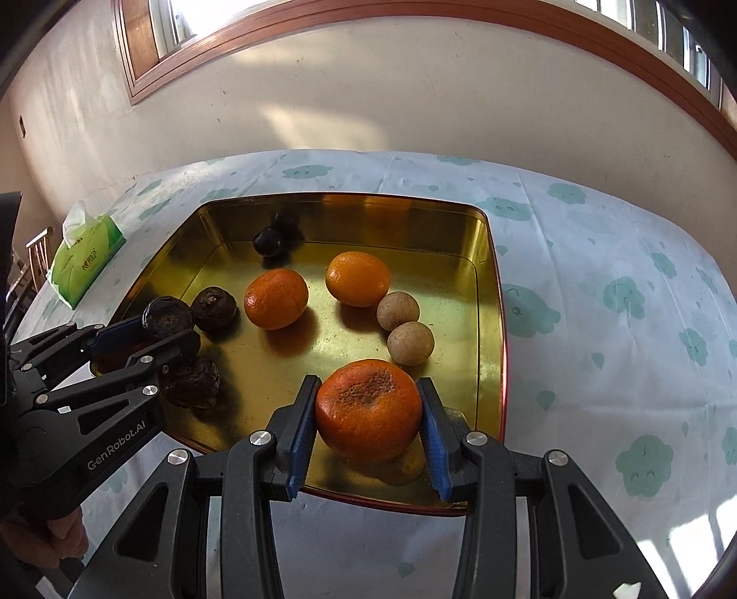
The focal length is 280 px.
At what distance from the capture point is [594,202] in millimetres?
266

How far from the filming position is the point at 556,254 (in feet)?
0.683

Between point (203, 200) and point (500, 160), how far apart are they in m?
0.476

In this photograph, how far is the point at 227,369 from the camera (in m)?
0.166

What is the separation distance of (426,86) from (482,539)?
1.686 ft

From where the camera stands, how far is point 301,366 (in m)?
0.165

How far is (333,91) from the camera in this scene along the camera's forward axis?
1.269ft

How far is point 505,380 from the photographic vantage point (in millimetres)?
98

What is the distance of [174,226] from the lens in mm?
293

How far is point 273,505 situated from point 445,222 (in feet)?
0.673

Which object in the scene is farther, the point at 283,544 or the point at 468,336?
the point at 468,336

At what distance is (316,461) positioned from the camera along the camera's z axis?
131mm

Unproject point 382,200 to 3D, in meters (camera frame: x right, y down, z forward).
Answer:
(0.010, -0.078, 0.186)

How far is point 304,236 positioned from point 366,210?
62 millimetres

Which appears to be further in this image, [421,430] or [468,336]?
[468,336]

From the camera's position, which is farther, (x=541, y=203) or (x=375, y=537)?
(x=541, y=203)

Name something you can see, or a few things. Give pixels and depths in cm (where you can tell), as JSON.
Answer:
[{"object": "gold metal tray", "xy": [488, 277]}, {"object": "green tissue pack", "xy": [84, 263]}, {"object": "orange tangerine", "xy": [368, 408], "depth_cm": 9.2}, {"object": "dark wrinkled passion fruit", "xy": [166, 316], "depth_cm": 14.6}]

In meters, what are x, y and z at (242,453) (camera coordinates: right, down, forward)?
(-0.035, 0.039, 0.067)
